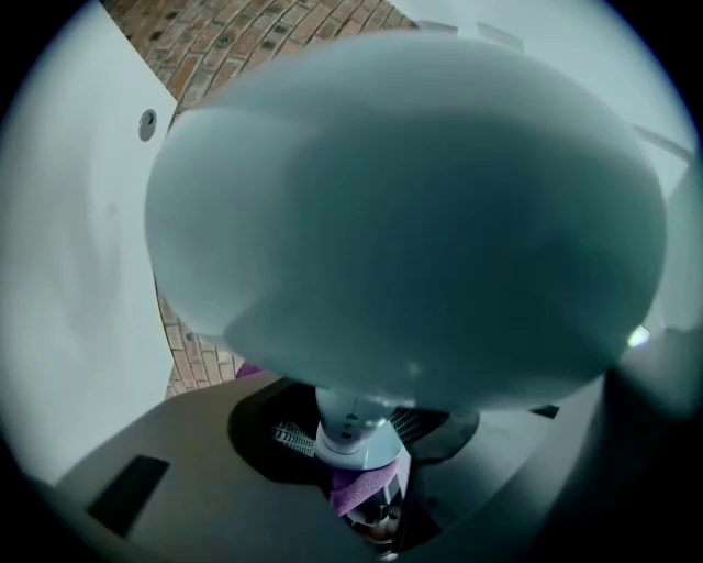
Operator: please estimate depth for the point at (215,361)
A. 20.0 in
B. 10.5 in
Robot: A.
